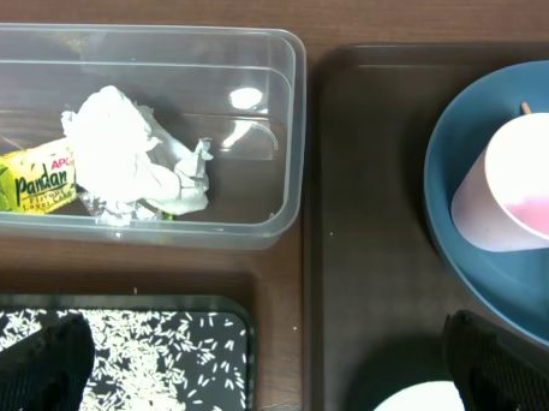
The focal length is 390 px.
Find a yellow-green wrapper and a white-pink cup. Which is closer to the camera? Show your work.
Yellow-green wrapper: at (30, 174), depth: about 30.9 cm
White-pink cup: at (545, 192), depth: about 25.3 cm
Depths: 25.3 < 30.9
Closer: white-pink cup
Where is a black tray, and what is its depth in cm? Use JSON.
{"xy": [383, 291], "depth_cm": 28.0}
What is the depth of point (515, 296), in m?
0.27
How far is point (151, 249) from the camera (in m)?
0.30
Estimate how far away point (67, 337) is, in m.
0.08
